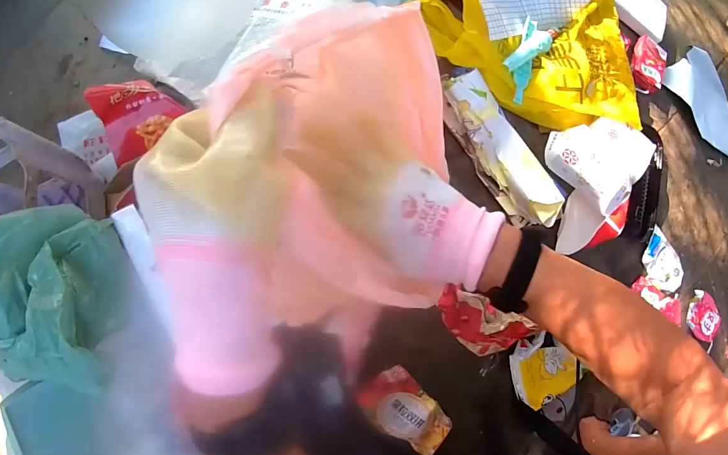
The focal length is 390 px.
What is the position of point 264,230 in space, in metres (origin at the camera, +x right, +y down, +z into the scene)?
(-0.046, 0.001, 0.178)

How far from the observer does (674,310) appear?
22.14 inches

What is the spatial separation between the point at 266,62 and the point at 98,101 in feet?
1.421

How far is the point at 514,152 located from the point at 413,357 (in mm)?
364

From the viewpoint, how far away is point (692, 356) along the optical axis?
227 mm

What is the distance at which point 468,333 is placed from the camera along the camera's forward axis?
0.570m

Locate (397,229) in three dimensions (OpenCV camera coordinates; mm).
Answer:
(25, 1, 301)

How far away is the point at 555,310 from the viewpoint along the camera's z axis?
0.930 feet

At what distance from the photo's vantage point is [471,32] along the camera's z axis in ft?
1.665

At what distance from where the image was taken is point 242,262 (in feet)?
0.550

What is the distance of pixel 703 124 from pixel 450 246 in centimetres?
74.0

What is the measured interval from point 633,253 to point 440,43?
1.624 feet

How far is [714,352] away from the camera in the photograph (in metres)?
0.578

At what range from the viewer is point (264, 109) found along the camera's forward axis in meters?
0.190

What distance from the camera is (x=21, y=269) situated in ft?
1.119

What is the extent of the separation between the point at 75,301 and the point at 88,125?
1.284 feet

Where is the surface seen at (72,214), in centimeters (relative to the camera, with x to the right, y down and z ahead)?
(-39.4, -3.2, 42.2)
